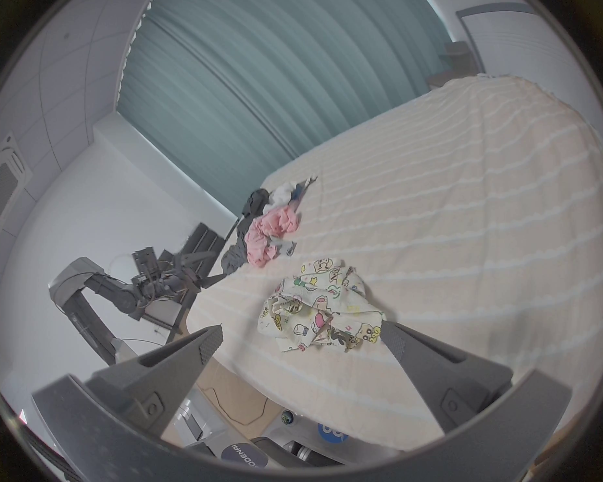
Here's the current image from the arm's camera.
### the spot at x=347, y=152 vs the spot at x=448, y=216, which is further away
The spot at x=347, y=152 is more distant.

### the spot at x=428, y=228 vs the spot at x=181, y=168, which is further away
The spot at x=181, y=168 is more distant.

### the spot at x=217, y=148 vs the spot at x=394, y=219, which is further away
The spot at x=217, y=148 is more distant.

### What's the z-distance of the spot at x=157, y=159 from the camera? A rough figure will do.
Roughly 185 centimetres from the viewpoint.

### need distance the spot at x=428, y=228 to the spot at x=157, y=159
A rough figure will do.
That's roughly 308 centimetres.

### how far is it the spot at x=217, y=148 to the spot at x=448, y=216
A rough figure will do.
The distance is about 223 centimetres.

